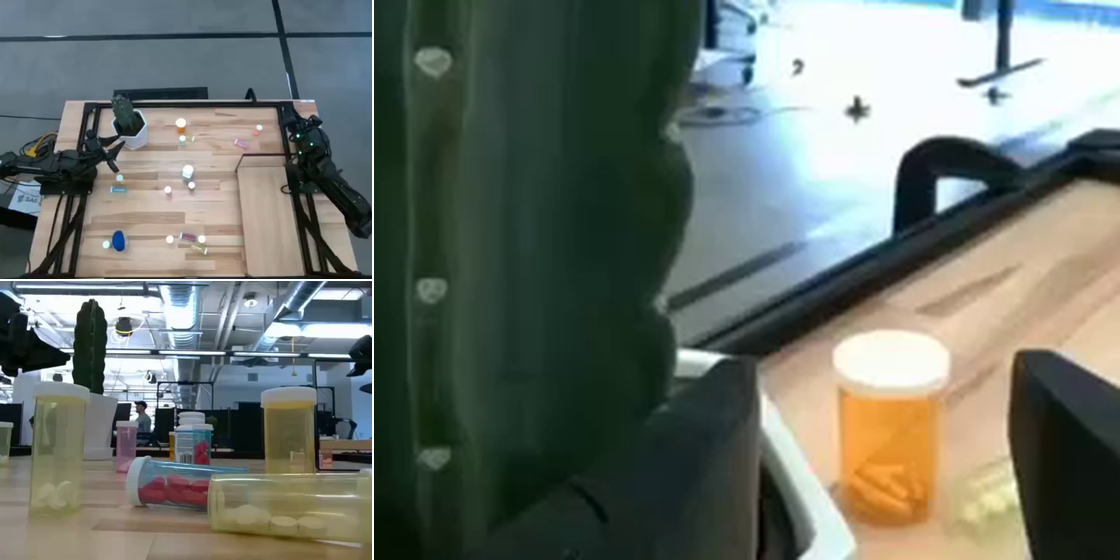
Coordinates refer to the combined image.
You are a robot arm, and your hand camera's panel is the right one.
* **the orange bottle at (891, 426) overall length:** 0.077 meters
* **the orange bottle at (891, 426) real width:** 0.039 meters
